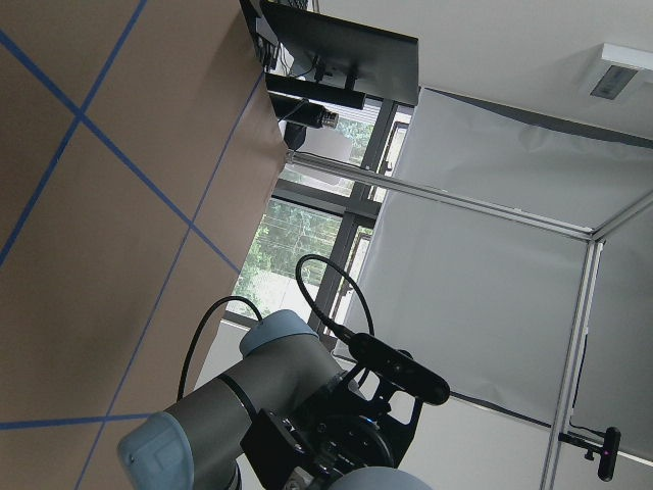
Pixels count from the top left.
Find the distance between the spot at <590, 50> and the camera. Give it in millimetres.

2299 mm

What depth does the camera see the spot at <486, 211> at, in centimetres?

134.4 cm

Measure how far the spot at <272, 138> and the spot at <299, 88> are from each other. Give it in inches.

7.0 in

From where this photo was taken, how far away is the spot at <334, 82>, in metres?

1.253 m

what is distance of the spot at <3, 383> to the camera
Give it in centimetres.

60.5 cm

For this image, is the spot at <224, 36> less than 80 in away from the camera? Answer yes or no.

Yes

